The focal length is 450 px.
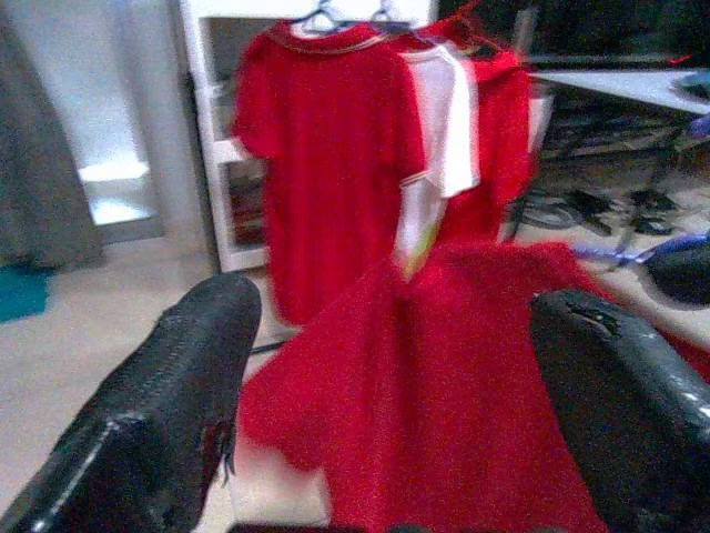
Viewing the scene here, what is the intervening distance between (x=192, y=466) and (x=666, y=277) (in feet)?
0.953

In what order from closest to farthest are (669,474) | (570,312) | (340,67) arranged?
(669,474) < (570,312) < (340,67)

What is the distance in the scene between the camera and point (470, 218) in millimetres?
1040

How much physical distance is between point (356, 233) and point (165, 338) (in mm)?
869

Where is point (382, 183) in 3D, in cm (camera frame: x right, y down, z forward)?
(4.2, -16.7, 86.4)

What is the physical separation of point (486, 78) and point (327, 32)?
0.313m

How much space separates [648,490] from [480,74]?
913mm

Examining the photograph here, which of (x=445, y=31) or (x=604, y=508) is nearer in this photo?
(x=604, y=508)

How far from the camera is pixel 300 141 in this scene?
874 mm

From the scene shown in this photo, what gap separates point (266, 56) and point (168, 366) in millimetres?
888

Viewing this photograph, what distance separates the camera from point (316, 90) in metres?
0.826

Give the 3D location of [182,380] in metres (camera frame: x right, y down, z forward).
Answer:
(-0.025, 0.015, 0.063)

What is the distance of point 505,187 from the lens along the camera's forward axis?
3.091 ft

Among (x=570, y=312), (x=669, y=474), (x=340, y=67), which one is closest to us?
(x=669, y=474)

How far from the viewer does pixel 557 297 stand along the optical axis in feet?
0.305

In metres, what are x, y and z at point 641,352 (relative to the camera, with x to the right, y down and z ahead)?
(0.043, 0.012, 0.069)

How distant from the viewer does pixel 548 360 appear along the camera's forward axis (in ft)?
0.302

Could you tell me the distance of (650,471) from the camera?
6.4 cm

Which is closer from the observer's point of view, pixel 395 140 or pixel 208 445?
pixel 208 445

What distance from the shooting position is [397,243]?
1.011 meters

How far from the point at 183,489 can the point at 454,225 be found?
1.025 m

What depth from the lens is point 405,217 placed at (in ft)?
3.200

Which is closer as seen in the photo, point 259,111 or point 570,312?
point 570,312
